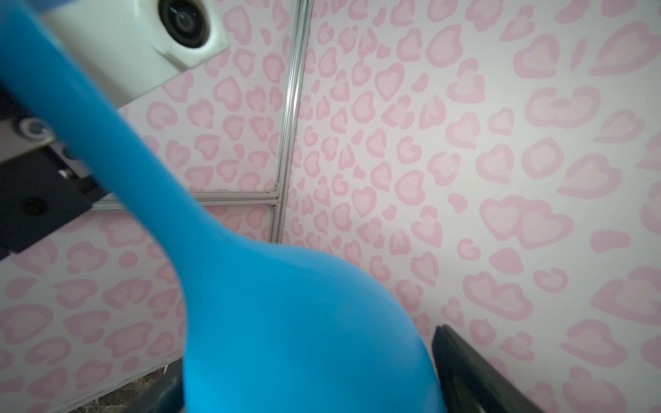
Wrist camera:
Query: Determine whether the spot at (136, 294) is positioned at a distance of less than 1000 mm from the camera. Reply YES or NO.
Result: YES
Query: Is it the spot at (304, 191) or the spot at (576, 84) that's farther from the camera?
Result: spot at (304, 191)
Query: Is the separation between the spot at (525, 273) and the camera under 200 mm? Reply YES or NO.
Result: NO
Query: Determine whether the spot at (63, 285) is positioned farther from the camera than the spot at (516, 33). Reply YES or NO.
Result: YES
Query: Estimate depth: the spot at (497, 32). [millimeters] Just the number.
Result: 399
Query: In three-dimensional space, how far apart are the spot at (516, 33) and the spot at (525, 273)? [millimeters] Just the number.
Result: 373
Query: Next, the distance between the spot at (304, 191) and the spot at (136, 294). [millimeters] Just the number.
Result: 481
